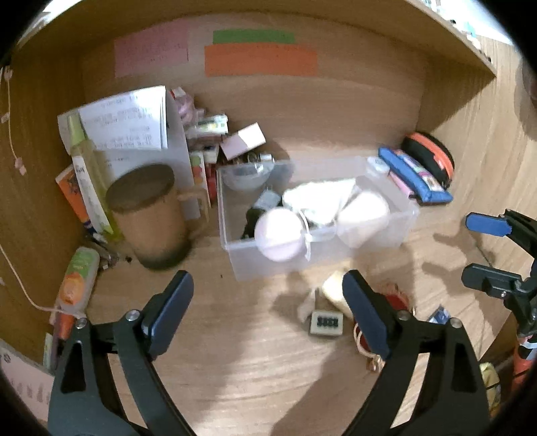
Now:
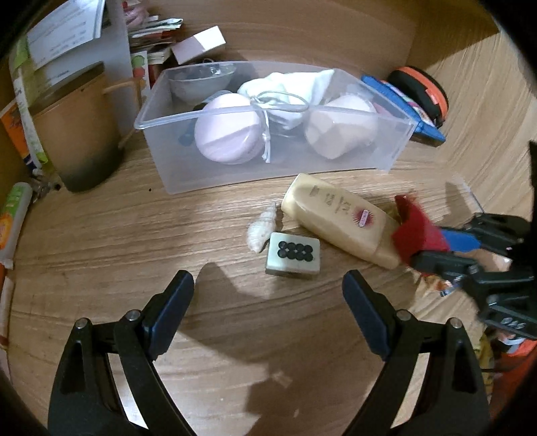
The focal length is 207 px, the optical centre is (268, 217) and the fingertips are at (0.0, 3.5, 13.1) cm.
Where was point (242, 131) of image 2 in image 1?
[291, 242]
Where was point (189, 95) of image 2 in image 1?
[239, 187]
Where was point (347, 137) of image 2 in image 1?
[365, 233]
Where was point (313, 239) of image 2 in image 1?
[338, 314]
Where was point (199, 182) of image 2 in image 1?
[261, 273]
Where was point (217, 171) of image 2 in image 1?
[274, 265]
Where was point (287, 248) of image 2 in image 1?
[322, 321]
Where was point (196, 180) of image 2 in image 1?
[258, 272]
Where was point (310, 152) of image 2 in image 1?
[339, 242]
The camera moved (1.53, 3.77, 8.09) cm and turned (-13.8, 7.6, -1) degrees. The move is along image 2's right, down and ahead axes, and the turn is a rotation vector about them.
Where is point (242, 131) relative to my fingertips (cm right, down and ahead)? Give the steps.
In image 1: (291, 242)
Lens distortion: too large to triangulate
Depth ≈ 13.4 cm
Right of the camera ≈ -1.8 cm
Down from the camera ≈ -5.9 cm
From the fingertips = (right, down, depth) - fingertips = (-1.8, -5.9, 13.4) - (0.0, 3.5, 13.1) = (-1.8, -9.4, 0.3) cm
Would closing now pinch that exact spot? no
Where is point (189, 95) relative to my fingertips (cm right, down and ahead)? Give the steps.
In image 1: (239, 187)
Lens distortion: too large to triangulate
Depth ≈ 22.8 cm
Right of the camera ≈ -10.7 cm
Down from the camera ≈ -16.3 cm
From the fingertips = (right, down, depth) - fingertips = (-10.7, -16.3, 22.8) - (0.0, 3.5, 13.1) = (-10.7, -19.8, 9.7) cm
Would closing now pinch that exact spot? no
